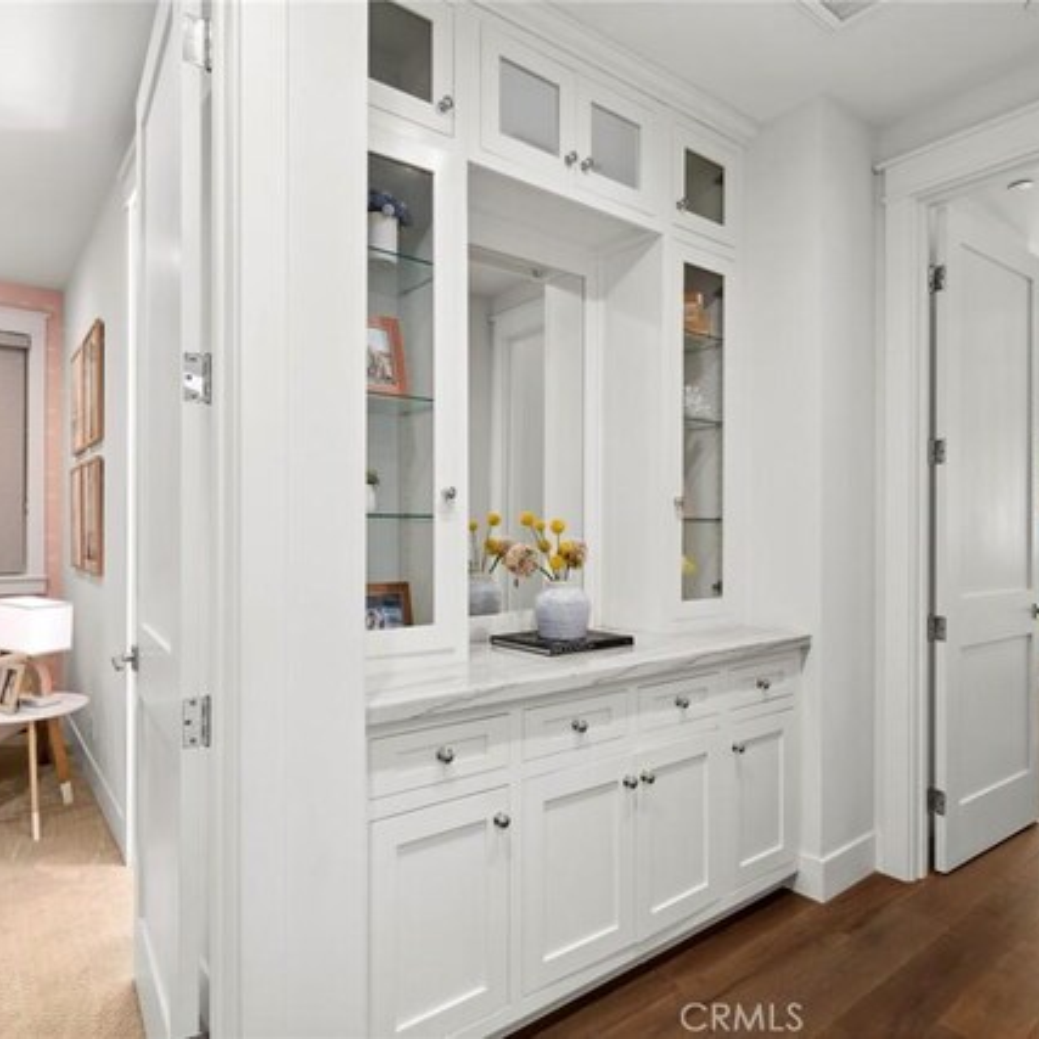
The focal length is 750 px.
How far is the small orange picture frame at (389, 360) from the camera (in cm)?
189.6
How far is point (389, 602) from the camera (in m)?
1.859
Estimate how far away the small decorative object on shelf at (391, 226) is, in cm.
189.0
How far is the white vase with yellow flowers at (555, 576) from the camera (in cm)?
220.7
